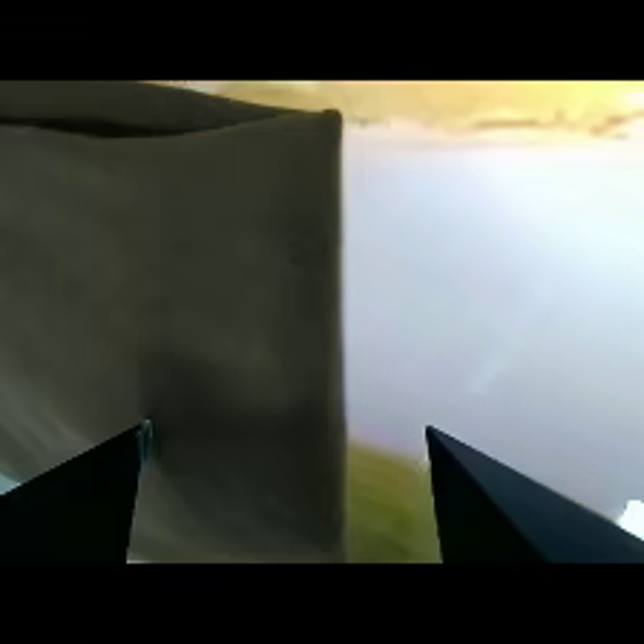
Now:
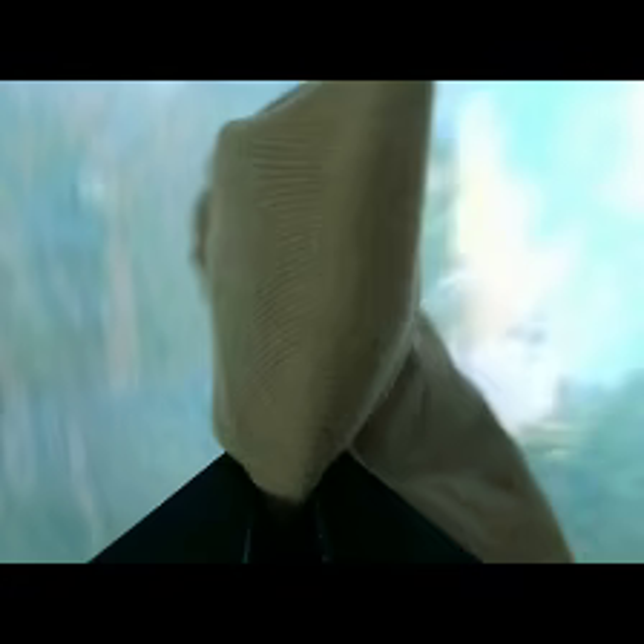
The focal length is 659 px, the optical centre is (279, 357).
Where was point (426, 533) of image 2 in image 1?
on the gripper
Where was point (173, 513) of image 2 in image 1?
on the gripper
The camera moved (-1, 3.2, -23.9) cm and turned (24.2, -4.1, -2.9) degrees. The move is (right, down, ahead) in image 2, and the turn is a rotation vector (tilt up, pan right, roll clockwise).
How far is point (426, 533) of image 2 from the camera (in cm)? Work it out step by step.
Same point in image 1: it moves with the camera, so can't triangulate
Depth by eye ~ 13.1 cm
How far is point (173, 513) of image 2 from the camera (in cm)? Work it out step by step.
Same point in image 1: it moves with the camera, so can't triangulate
Depth by eye ~ 14.0 cm
